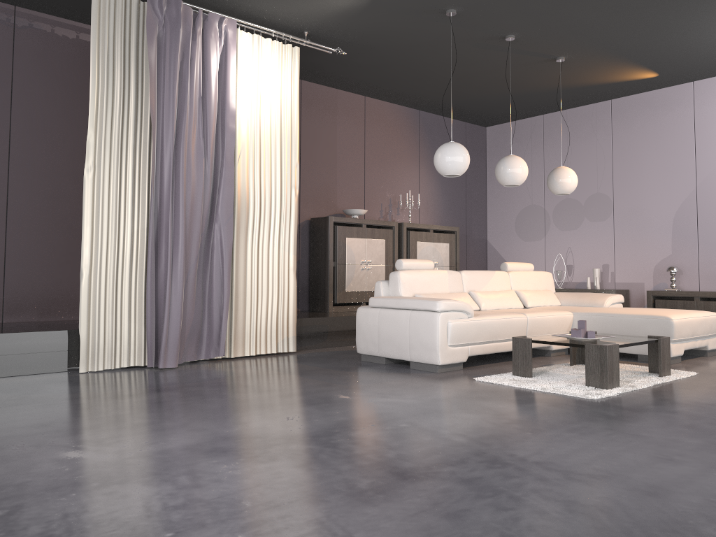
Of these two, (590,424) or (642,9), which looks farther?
(642,9)

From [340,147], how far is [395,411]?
4844mm

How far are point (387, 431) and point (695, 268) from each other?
5.77m

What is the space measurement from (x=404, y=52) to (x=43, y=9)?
11.0 ft

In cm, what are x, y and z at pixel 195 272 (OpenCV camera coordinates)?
(-128, 27, 489)

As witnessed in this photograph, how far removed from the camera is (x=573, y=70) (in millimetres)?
6905

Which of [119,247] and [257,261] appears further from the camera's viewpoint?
[257,261]

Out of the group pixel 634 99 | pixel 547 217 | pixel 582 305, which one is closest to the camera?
pixel 582 305

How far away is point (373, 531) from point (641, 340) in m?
3.16

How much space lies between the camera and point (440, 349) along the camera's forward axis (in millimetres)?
4497

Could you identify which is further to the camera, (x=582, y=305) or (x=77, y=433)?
(x=582, y=305)

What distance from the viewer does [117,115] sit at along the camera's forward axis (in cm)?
468

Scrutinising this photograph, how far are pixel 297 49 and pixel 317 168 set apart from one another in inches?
71.3

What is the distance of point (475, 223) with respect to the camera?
30.4 ft

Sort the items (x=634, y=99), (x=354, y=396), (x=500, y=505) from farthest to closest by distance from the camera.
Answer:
(x=634, y=99)
(x=354, y=396)
(x=500, y=505)

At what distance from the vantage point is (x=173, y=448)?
2515 millimetres

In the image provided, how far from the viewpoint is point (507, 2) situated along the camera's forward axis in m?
5.19

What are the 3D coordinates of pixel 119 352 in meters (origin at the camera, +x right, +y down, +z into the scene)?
(-1.78, 0.85, 4.60)

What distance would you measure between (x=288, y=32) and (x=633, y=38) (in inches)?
131

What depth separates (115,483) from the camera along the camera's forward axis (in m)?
2.09

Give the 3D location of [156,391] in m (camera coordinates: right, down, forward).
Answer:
(-1.22, 0.93, 3.76)

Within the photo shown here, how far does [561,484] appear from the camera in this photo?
2.10 meters

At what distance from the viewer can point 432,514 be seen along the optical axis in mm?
1832
